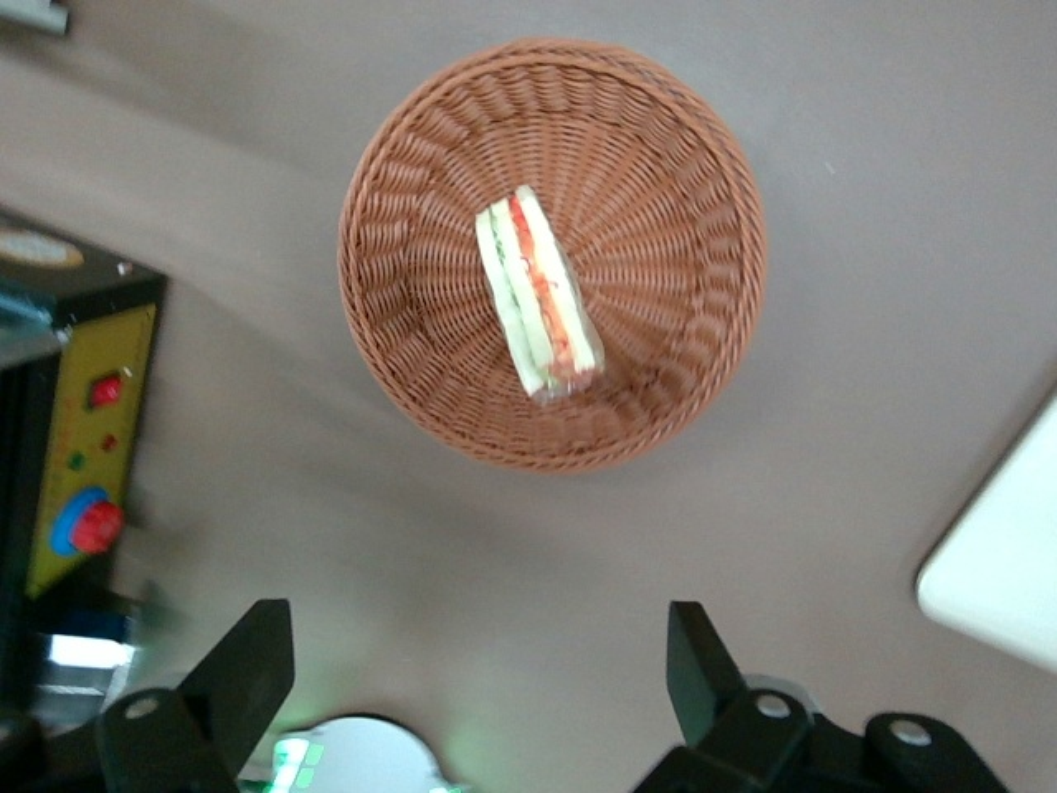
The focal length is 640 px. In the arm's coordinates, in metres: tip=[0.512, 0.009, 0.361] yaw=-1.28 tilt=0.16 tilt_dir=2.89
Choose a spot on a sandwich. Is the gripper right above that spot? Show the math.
Sandwich: pixel (537, 298)
Going straight down, the gripper lands at: (543, 374)
Gap right in the image ≈ -0.005 m
Gap up in the image ≈ 0.042 m
Image right, in the arm's axes = (cos(yaw), sin(yaw)) = (cos(-1.28), sin(-1.28)) = (0.287, -0.958)
Image up, in the arm's axes = (-sin(yaw), cos(yaw)) = (0.958, 0.287)
Move = gap right × image right + gap up × image up = -0.005 × (0.287, -0.958) + 0.042 × (0.958, 0.287) = (0.039, 0.017) m
Target = tip + move = (0.512, 0.009) + (0.039, 0.017) = (0.551, 0.026) m
Distance to move = √(0.039² + 0.017²) = 0.043 m
Lined up (within 0.02 m)? 0.043 ≥ 0.02, so no
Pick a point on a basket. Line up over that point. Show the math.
Basket: pixel (661, 184)
Going straight down, the gripper lands at: (543, 374)
Gap right in the image ≈ 0.078 m
Gap up in the image ≈ 0.112 m
Image right, in the arm's axes = (cos(yaw), sin(yaw)) = (cos(-1.28), sin(-1.28)) = (0.287, -0.958)
Image up, in the arm's axes = (-sin(yaw), cos(yaw)) = (0.958, 0.287)
Move = gap right × image right + gap up × image up = 0.078 × (0.287, -0.958) + 0.112 × (0.958, 0.287) = (0.130, -0.043) m
Target = tip + move = (0.512, 0.009) + (0.130, -0.043) = (0.642, -0.034) m
Distance to move = √(0.130² + (-0.043)²) = 0.137 m
Lined up before moving (within 0.02 m)? 0.137 ≥ 0.02, so no
